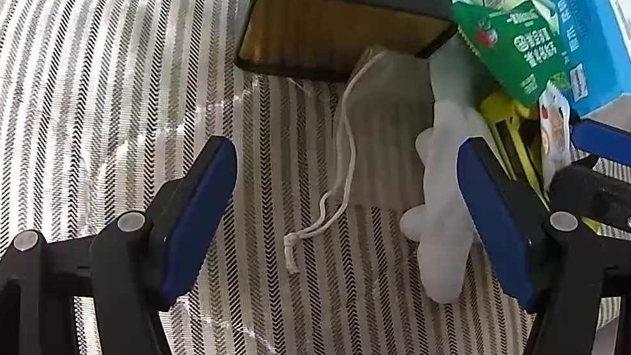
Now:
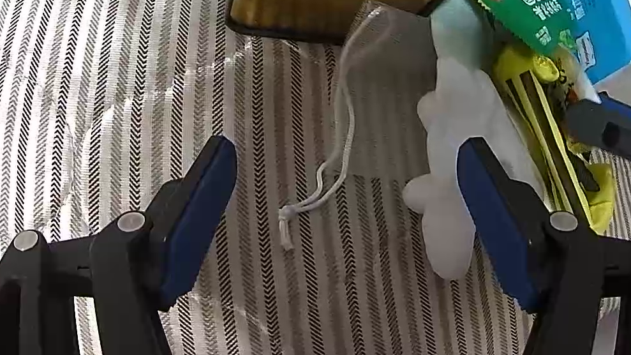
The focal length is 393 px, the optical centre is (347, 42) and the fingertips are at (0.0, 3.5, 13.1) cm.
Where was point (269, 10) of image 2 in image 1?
[275, 49]
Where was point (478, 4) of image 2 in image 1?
[473, 52]
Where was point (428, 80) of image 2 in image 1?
[426, 114]
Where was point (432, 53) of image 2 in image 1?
[430, 93]
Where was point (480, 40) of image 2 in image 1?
[475, 81]
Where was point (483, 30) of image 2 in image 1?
[478, 73]
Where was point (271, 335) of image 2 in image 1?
[278, 354]
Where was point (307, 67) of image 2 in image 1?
[312, 104]
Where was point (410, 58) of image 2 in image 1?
[409, 96]
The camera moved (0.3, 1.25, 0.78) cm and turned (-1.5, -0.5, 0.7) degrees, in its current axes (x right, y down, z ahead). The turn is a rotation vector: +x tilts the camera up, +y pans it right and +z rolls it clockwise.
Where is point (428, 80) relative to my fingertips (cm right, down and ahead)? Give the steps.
Match in image 1: (426, 114)
Lens distortion: small
Corrected for the turn = (426, 114) rotated by (1.5, 0.5, -0.7) degrees = (430, 103)
Disparity in y = 103 - 80 = 23 px
Pixels from centre = 103 - 42 = 61 px
Depth = (focal length * move down - pixels from centre * move ahead) / disparity = (393 * 1.25 - 61 * 0.78) / 23 = (491.25 - 47.58) / 23 = 443.67 / 23 = 19.3 cm
Right of the camera = (x - centre x) * depth / focal length = (428 - 347) * 19.3 / 393 = 4.0 cm
Down from the camera = (y - centre y) * depth / focal length = (80 - 42) * 19.3 / 393 = 1.9 cm
From the fingertips = (right, down, depth) - fingertips = (4.0, 1.9, 19.3) - (0.0, 3.5, 13.1) = (4.0, -1.6, 6.2) cm
Between the fingers? no
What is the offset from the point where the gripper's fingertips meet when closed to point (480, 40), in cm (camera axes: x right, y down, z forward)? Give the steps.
Match in image 1: (475, 81)
Lens distortion: small
Corrected for the turn = (475, 81) rotated by (1.5, 0.5, -0.7) degrees = (479, 69)
Disparity in y = 69 - 40 = 29 px
Pixels from centre = 69 - 42 = 27 px
Depth = (focal length * move down - pixels from centre * move ahead) / disparity = (393 * 1.25 - 27 * 0.78) / 29 = (491.25 - 21.06) / 29 = 470.19 / 29 = 16.2 cm
Right of the camera ~ 5.7 cm
Down from the camera ~ -0.1 cm
From the fingertips = (right, down, depth) - fingertips = (5.7, -0.1, 16.2) - (0.0, 3.5, 13.1) = (5.7, -3.6, 3.1) cm
Between the fingers? no
